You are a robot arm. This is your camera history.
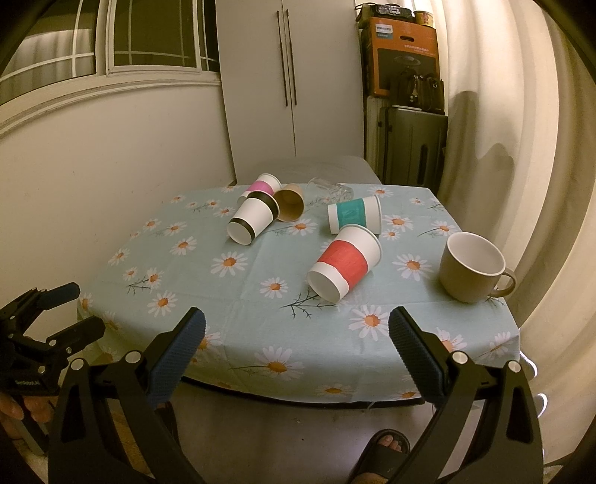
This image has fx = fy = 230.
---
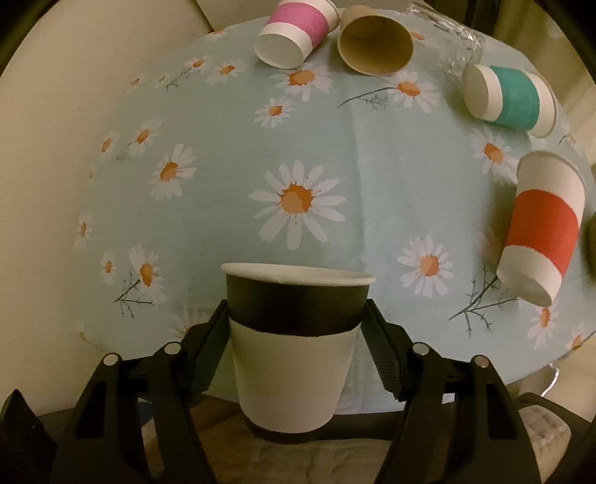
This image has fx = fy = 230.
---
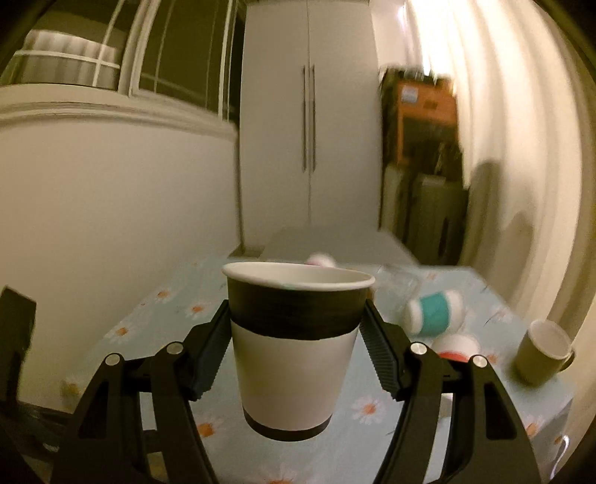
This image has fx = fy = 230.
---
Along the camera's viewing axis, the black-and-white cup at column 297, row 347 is 3.1 in out.
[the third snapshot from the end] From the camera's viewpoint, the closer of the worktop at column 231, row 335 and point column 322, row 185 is the worktop at column 231, row 335.
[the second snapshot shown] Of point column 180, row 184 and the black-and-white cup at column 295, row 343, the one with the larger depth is point column 180, row 184.
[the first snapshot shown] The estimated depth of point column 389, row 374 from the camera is 8.8 in.
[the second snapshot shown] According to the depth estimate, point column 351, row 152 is 6.2 in from the camera.
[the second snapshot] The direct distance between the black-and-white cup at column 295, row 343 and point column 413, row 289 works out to 3.7 in.
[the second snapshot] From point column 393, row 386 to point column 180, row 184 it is 8.3 in.
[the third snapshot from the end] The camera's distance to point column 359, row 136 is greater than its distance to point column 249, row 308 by 45.0 in.
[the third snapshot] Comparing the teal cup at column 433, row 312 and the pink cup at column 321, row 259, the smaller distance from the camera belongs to the teal cup.
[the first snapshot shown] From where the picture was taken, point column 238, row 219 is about 15.3 in away.
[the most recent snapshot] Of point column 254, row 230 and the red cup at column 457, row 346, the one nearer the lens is the red cup at column 457, row 346.
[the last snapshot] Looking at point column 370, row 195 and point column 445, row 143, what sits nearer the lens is point column 445, row 143.
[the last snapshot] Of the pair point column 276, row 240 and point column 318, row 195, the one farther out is point column 318, row 195.
